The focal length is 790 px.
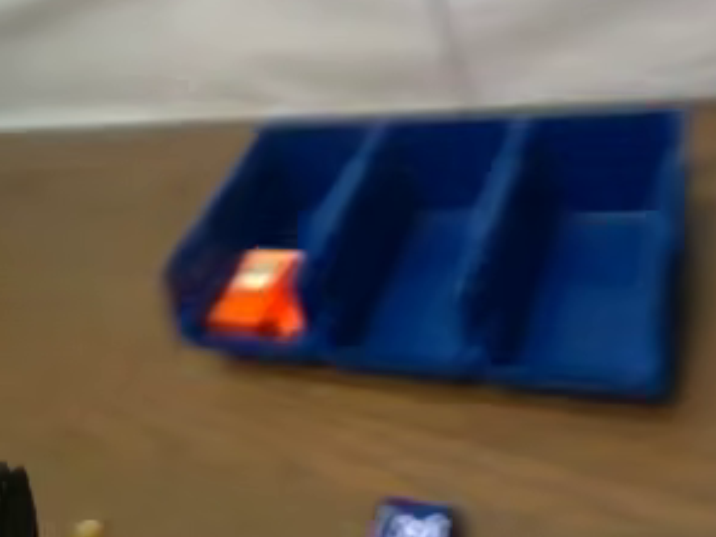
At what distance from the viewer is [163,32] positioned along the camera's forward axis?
28.43 inches

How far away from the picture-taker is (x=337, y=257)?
0.469m

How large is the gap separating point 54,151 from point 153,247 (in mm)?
281

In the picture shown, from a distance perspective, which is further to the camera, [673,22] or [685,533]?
[673,22]

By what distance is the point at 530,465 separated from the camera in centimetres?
41.1

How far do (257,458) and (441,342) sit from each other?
0.423 ft

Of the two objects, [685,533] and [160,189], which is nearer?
[685,533]

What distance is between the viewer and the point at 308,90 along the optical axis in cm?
69.9

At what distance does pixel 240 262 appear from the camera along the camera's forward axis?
545mm

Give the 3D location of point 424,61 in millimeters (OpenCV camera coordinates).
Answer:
(54, -165, 621)

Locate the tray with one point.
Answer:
[451,250]

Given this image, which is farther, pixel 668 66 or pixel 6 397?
pixel 6 397

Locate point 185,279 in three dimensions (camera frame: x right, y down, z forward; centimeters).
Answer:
(-10.8, 0.6, 50.9)

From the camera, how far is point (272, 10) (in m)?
0.650

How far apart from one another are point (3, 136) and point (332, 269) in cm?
65.3

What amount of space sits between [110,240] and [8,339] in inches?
4.58

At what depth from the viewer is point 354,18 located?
61.7 centimetres

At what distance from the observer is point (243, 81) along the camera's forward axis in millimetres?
726
